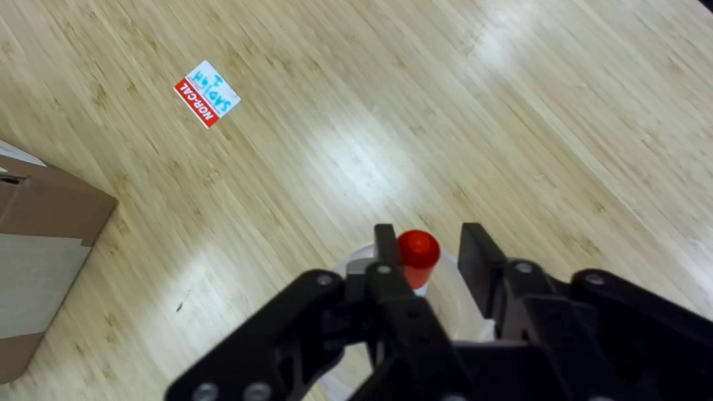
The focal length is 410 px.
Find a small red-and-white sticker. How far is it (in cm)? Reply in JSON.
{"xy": [204, 89], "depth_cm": 34.5}
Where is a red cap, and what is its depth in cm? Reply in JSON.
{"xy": [419, 248], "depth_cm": 16.5}
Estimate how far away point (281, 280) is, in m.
0.313
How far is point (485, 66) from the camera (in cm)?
32.3
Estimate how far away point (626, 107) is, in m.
0.306
